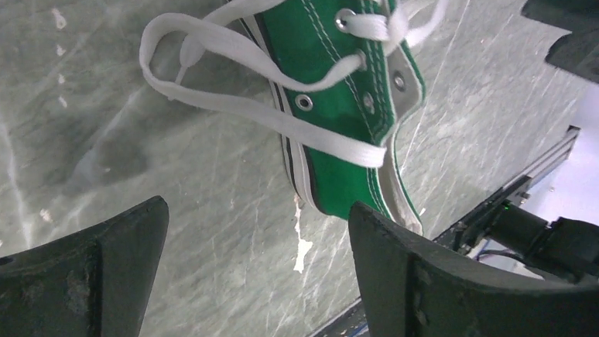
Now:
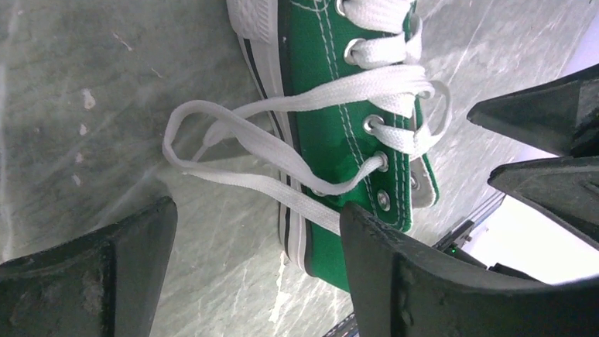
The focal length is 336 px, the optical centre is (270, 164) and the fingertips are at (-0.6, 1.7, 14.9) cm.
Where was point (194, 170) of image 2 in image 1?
[178, 94]
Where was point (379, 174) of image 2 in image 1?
[360, 74]
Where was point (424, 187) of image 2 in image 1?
[410, 83]
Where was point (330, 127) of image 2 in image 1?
[298, 27]
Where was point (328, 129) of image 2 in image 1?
[297, 30]
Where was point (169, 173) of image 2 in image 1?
[155, 99]
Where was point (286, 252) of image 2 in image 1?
[295, 190]
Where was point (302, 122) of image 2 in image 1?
[271, 26]
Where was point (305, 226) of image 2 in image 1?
[304, 153]
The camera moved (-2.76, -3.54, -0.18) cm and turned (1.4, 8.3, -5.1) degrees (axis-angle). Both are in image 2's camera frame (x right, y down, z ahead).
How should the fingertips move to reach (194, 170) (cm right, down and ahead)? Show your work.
In image 1: (178, 94)
Lens distortion: small
With the camera's turn undone = (178, 94) rotated by (-1.4, -8.3, 5.1) degrees = (131, 89)
Shift in y = 89 − 170 = -81 px
Pixels from centre = 89 − 164 = -75 px
Depth = (focal length × move down − pixels from centre × move ahead) ÷ shift = (336 × (-3.54) − (-75) × (-0.18)) ÷ (-81) = (-1189.44 − 13.5) ÷ (-81) = -1202.94 ÷ (-81) = 14.9 cm
Right of the camera = (x − centre x) × depth ÷ focal length = (194 − 270) × 14.9 ÷ 336 = -3.4 cm
Down from the camera = (y − centre y) × depth ÷ focal length = (170 − 164) × 14.9 ÷ 336 = 0.3 cm
Offset = (right, down, depth) − fingertips = (-3.4, 0.3, 14.9) − (-0.6, 1.7, 14.9) = (-2.8, -1.4, 0.0) cm
Between the fingers? maybe
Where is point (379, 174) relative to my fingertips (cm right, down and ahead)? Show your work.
In image 1: (360, 74)
Lens distortion: small
With the camera's turn undone = (360, 74) rotated by (-1.4, -8.3, 5.1) degrees = (316, 91)
Shift in y = 91 − 174 = -83 px
Pixels from centre = 91 − 164 = -73 px
Depth = (focal length × move down − pixels from centre × move ahead) ÷ shift = (336 × (-3.54) − (-73) × (-0.18)) ÷ (-83) = (-1189.44 − 13.14) ÷ (-83) = -1202.58 ÷ (-83) = 14.5 cm
Right of the camera = (x − centre x) × depth ÷ focal length = (379 − 270) × 14.5 ÷ 336 = 4.7 cm
Down from the camera = (y − centre y) × depth ÷ focal length = (174 − 164) × 14.5 ÷ 336 = 0.4 cm
Offset = (right, down, depth) − fingertips = (4.7, 0.4, 14.5) − (-0.6, 1.7, 14.9) = (5.3, -1.3, -0.4) cm
Between the fingers? no
